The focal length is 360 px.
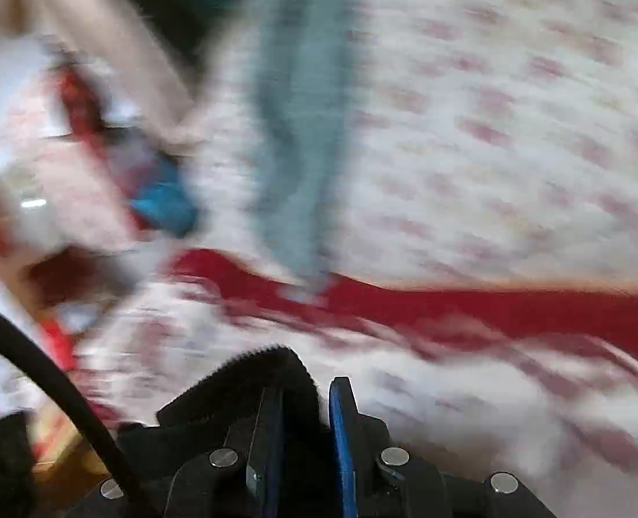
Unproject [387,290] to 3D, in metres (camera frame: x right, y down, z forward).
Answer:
(0.095, 0.043, 0.487)

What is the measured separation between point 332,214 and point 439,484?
498mm

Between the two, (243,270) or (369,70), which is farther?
(243,270)

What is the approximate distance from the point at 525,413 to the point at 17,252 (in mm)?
2299

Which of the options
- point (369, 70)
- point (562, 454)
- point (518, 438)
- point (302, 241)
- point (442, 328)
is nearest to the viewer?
point (562, 454)

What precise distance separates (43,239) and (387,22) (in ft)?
6.819

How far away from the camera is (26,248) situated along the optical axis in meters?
1.551

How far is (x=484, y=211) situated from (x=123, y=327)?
75.9 centimetres

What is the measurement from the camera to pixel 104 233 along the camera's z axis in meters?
1.517

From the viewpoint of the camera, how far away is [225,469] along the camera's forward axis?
70 millimetres

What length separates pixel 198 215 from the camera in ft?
4.116

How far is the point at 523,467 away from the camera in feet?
0.550

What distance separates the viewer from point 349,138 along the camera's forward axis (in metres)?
0.502

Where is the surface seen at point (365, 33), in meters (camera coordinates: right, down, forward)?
(0.066, -0.312, 0.415)

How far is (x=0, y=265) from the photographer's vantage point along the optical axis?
1.427 metres

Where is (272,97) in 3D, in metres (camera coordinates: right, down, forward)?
(-0.078, -0.286, 0.577)

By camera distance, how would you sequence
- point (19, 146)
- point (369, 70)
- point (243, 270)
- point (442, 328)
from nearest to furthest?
point (442, 328) → point (369, 70) → point (243, 270) → point (19, 146)

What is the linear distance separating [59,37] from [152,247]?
3.738ft

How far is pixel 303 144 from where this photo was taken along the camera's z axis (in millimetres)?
558

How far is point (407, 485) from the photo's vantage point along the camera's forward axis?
0.209ft

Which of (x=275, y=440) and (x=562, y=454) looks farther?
(x=562, y=454)

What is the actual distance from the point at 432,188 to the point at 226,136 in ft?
1.792

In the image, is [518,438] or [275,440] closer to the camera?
[275,440]
